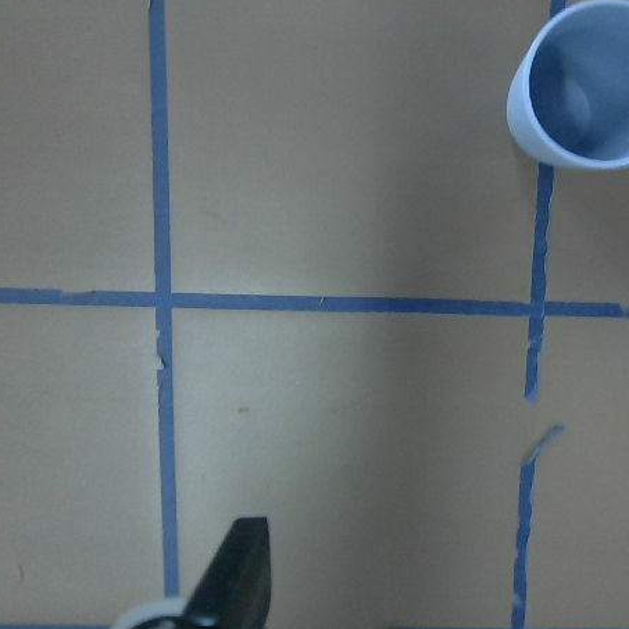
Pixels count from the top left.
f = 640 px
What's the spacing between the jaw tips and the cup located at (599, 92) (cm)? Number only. 31.8
